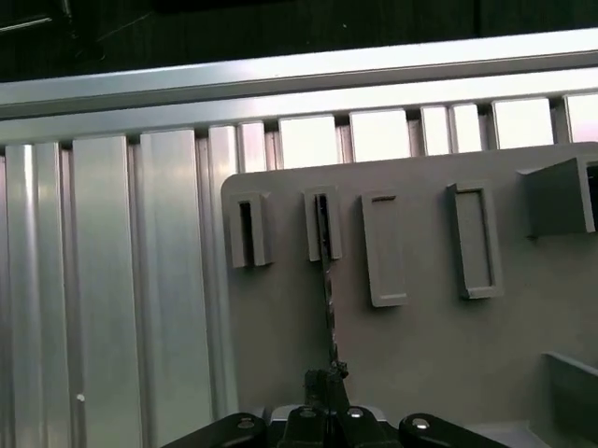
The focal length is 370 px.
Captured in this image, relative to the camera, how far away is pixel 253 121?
207mm

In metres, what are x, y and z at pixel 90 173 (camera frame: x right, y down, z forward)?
(-0.117, -0.032, 0.207)

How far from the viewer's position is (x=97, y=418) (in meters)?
0.202

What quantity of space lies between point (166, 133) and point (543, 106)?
0.209m

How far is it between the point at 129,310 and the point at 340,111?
0.527ft

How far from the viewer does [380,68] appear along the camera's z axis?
0.670 ft

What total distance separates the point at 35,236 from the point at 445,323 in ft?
0.756

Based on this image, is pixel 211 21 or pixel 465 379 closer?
pixel 465 379

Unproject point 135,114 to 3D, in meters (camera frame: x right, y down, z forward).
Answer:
(-0.091, -0.065, 0.208)

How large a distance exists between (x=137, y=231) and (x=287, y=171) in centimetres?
9.0

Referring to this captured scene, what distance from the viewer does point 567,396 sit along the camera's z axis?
174 millimetres

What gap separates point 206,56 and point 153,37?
0.164 m

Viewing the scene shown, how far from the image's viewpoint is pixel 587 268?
191 mm

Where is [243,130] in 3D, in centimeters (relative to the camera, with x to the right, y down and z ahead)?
(-3.0, -5.5, 20.6)

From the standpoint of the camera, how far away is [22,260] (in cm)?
20.7

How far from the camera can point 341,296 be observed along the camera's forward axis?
194 mm

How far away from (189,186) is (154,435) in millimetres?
138

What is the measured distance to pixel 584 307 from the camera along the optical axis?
0.189 m

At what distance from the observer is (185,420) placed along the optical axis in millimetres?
200

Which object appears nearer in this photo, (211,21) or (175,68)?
(175,68)

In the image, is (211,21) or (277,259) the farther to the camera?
(211,21)
